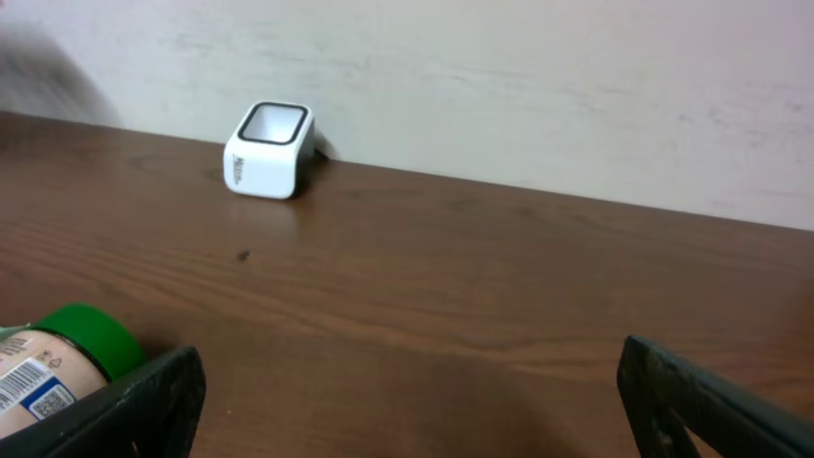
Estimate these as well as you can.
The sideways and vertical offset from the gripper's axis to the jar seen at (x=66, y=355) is 17 centimetres left and 8 centimetres down.
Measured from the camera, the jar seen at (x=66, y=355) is 21 centimetres away.
